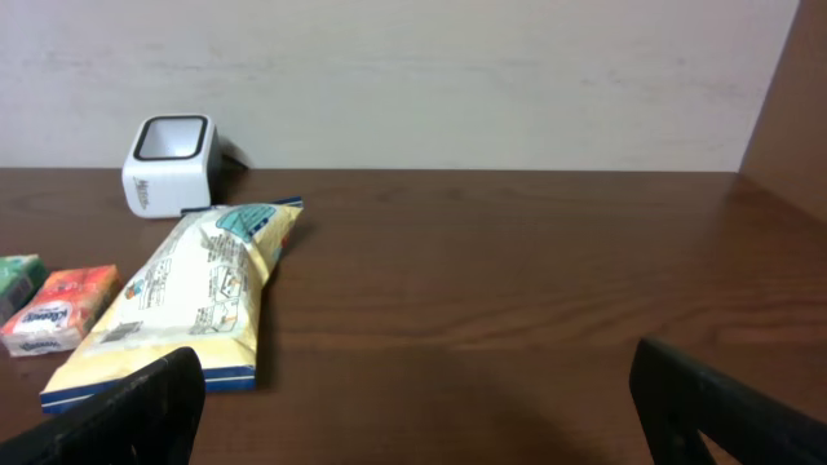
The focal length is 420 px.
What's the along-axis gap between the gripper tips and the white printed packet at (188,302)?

18 centimetres.

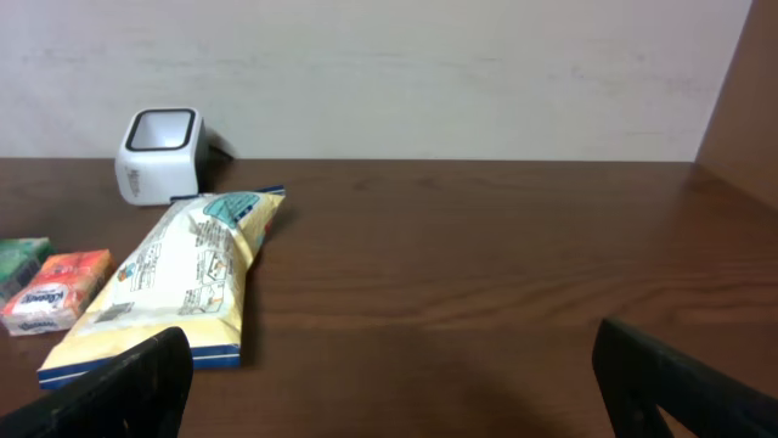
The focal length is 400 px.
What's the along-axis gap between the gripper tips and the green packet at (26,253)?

23 centimetres.

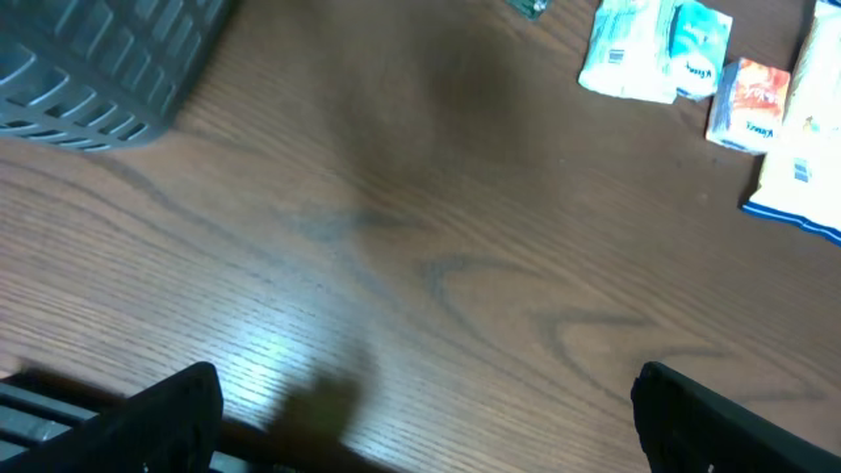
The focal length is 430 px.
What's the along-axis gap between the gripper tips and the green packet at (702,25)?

34 centimetres.

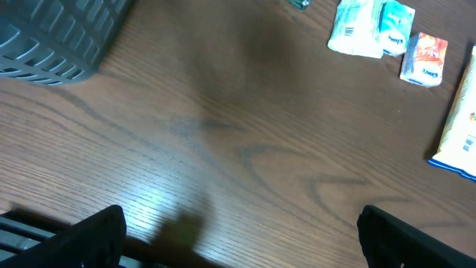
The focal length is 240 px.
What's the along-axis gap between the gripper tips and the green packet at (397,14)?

34 centimetres.

